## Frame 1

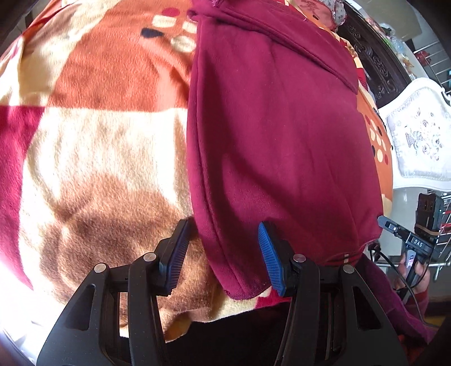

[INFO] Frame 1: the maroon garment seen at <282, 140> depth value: 0.158 meters.
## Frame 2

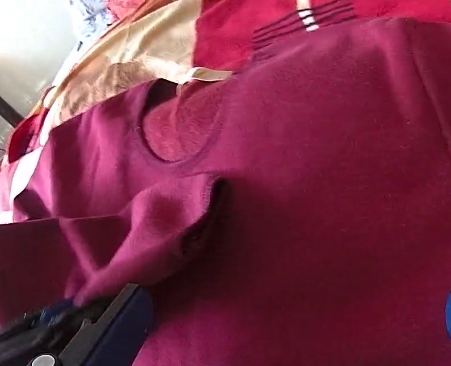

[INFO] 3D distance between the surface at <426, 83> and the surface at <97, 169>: 0.242 meters.
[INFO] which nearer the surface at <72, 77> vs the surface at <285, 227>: The surface at <285, 227>.
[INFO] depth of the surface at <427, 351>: 0.109 meters.
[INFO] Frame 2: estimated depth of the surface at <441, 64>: 0.142 meters.
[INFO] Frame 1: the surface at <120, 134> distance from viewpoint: 0.113 meters.
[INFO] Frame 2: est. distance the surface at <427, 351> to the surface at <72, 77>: 0.485 meters.
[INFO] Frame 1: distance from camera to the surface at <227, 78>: 0.147 meters.
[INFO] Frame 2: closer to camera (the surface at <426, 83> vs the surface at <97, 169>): The surface at <426, 83>.
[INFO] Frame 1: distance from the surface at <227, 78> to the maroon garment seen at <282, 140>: 0.082 meters.
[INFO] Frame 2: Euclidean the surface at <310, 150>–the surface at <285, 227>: 0.040 meters.
